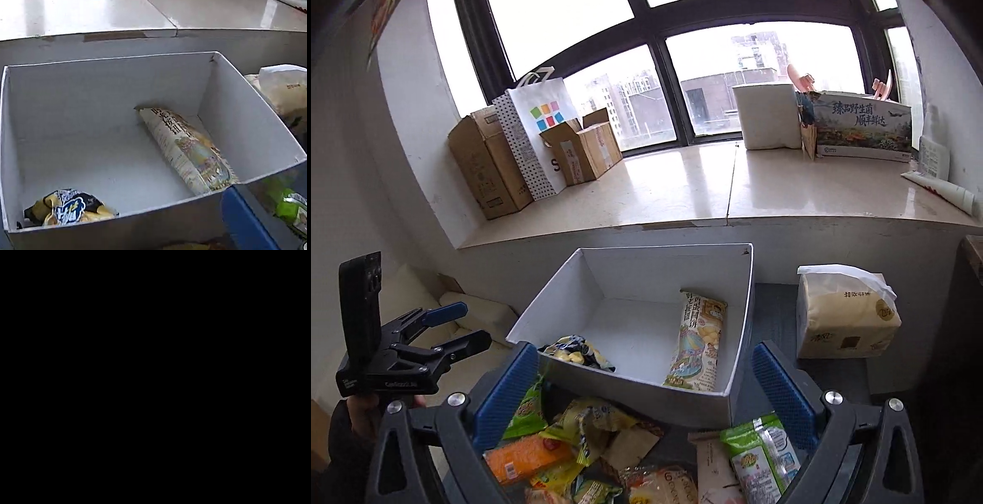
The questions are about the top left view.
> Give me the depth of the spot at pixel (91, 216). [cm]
23 cm.
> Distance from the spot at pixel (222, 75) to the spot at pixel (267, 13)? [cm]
30 cm.
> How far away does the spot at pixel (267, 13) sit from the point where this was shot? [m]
0.58 m.
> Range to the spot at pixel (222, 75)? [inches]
16 in.
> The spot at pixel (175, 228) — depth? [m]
0.25 m.
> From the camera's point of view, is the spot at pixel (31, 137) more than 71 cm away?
No.
